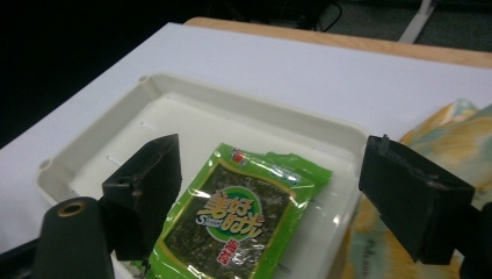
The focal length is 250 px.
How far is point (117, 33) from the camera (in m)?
1.029
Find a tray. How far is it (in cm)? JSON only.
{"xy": [171, 105], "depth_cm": 36.6}
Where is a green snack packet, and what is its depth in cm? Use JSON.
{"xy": [231, 222], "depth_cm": 21.4}
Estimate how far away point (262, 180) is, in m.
0.230
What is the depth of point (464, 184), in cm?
6.2
